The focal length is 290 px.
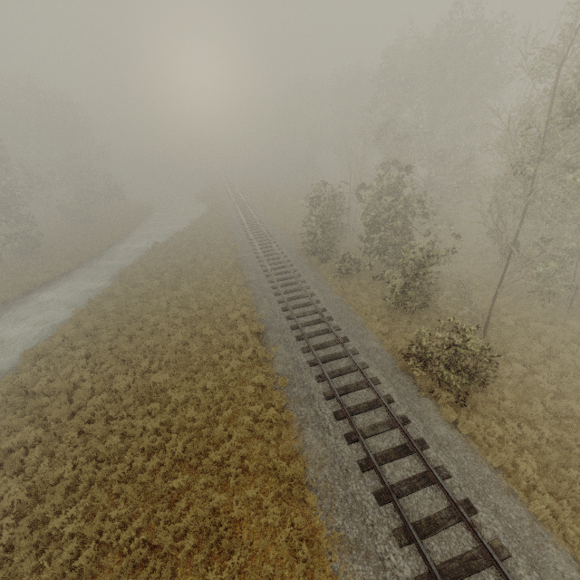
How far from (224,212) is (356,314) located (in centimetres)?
2927

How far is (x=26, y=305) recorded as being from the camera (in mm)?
22938

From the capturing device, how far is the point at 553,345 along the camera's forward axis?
44.1 feet

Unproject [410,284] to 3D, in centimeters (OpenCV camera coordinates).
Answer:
(638, -31, 1541)

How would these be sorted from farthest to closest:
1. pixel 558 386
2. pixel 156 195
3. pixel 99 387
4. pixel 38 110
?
pixel 156 195
pixel 38 110
pixel 99 387
pixel 558 386

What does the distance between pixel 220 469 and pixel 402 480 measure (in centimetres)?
617

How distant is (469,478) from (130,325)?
18.5 metres

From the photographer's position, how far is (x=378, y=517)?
8227 millimetres

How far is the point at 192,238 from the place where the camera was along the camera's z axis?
3266 cm

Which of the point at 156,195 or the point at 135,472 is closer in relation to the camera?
the point at 135,472

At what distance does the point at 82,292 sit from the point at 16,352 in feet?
24.2

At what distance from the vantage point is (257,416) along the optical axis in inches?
482

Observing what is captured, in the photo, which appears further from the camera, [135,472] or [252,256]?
[252,256]

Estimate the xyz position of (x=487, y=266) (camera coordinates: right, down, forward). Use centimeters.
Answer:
(1423, -167, 2094)

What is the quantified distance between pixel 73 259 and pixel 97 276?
600cm

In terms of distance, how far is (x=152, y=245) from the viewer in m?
31.0

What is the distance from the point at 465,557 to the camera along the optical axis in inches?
287

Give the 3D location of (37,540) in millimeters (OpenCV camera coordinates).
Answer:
(-7785, 7729, 8945)

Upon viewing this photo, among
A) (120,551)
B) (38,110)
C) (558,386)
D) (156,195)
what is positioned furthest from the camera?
(156,195)

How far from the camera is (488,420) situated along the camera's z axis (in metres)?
10.9

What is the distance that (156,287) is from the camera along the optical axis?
23.1 metres

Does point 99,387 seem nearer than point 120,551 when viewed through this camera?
No
